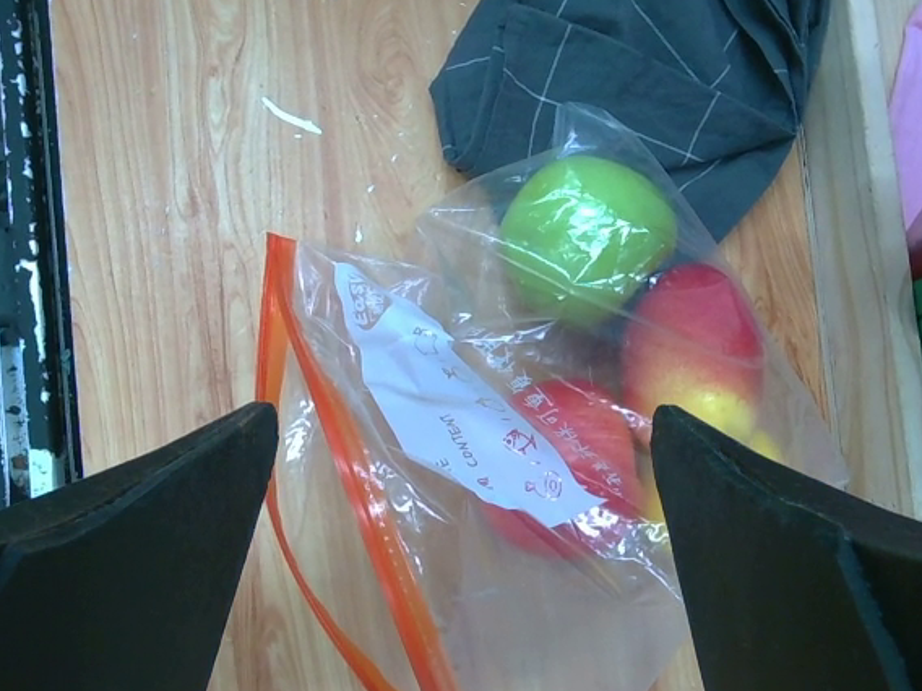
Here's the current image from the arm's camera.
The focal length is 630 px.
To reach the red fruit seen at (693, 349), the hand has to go right.
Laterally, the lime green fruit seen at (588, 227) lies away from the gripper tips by 48 mm to the right.
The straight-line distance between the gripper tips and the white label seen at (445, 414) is 90 mm.
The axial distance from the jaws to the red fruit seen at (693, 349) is 71 mm.
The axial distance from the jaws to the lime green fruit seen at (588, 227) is 126 mm.
